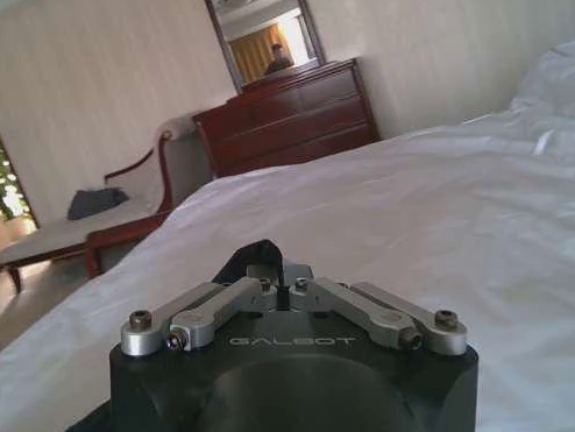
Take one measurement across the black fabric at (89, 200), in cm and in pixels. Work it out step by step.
Physical size ≈ 42.7 cm
Opposite edges: (69, 208), (121, 190)
Apparent size = √((121 - 69)² + (208 - 190)²) = 55 px
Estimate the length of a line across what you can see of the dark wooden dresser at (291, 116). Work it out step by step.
Physical size ≈ 109.0 cm
Opposite edges: (203, 141), (366, 96)
Apparent size = √((366 - 203)² + (141 - 96)²) = 169 px
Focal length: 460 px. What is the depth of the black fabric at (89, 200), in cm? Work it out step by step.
Distance from the camera = focal length · physical size / apparent size = 460 · 42.7 / 55 = 357.1 cm
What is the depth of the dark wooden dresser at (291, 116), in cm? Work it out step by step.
Distance from the camera = focal length · physical size / apparent size = 460 · 109.0 / 169 = 296.7 cm
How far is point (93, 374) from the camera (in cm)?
56.4
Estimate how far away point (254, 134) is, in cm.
294.9
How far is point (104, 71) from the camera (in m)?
3.626
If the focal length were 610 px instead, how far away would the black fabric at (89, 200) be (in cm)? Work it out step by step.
Distance from the camera = focal length · physical size / apparent size = 610 · 42.7 / 55 = 473.6 cm
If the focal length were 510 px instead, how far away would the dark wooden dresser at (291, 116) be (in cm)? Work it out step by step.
Distance from the camera = focal length · physical size / apparent size = 510 · 109.0 / 169 = 328.9 cm
